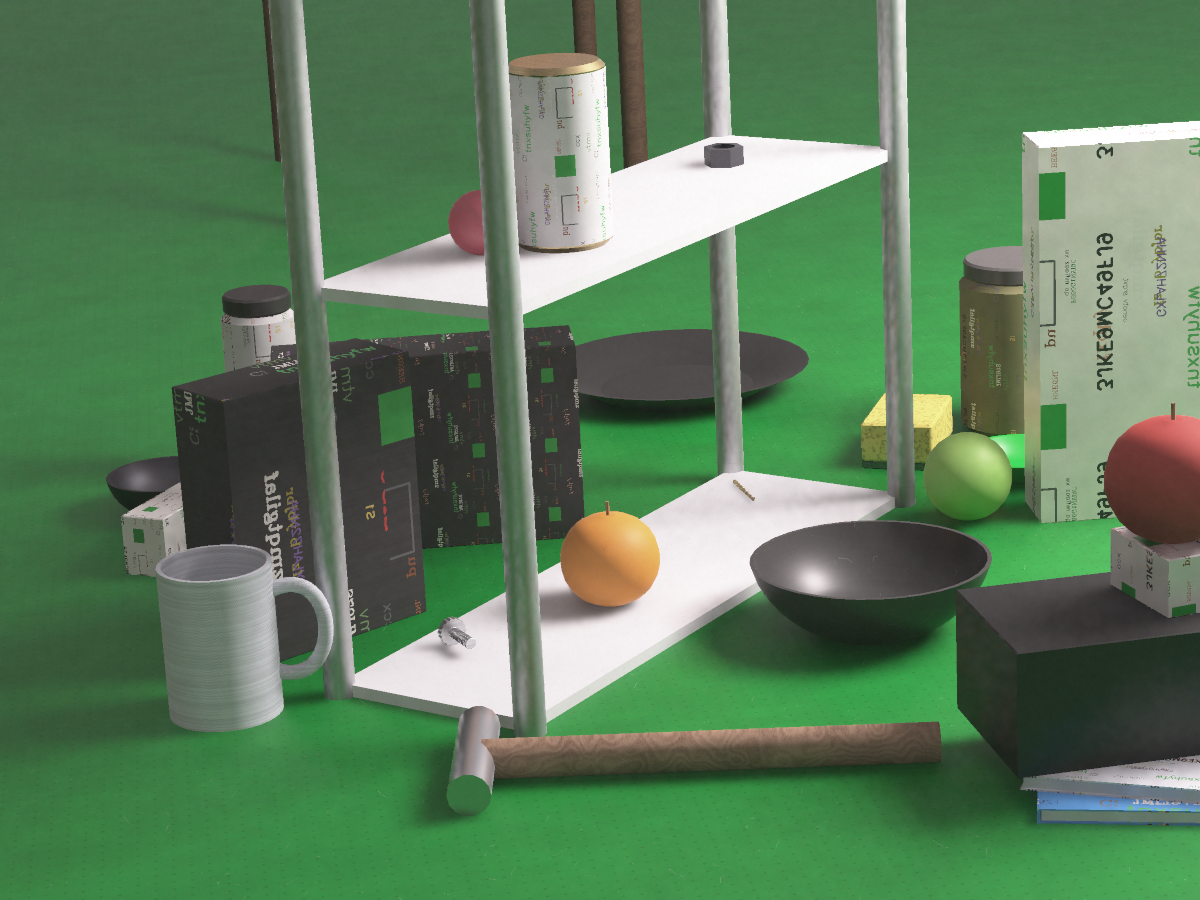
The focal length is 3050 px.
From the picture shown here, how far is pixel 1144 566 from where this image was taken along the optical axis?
1.822m

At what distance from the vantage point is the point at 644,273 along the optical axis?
310.8 cm

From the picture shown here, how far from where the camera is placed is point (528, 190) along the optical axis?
6.509 ft

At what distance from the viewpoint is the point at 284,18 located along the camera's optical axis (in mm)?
1880

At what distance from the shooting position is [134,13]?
500.7 centimetres

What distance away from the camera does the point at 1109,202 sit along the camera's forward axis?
7.282ft

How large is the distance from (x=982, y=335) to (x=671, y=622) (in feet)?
1.658

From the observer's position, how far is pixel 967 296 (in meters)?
2.480

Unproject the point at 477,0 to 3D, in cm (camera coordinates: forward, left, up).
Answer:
(179.6, 7.2, 26.5)

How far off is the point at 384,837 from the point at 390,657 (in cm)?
27.8

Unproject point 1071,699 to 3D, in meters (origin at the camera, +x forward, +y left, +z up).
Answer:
(1.780, -0.276, -0.146)

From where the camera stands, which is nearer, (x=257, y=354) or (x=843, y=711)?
(x=843, y=711)

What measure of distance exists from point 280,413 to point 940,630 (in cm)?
47.2

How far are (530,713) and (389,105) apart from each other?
2266mm

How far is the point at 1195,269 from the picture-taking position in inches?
88.19

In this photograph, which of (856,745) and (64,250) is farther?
(64,250)

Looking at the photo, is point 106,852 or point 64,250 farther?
point 64,250
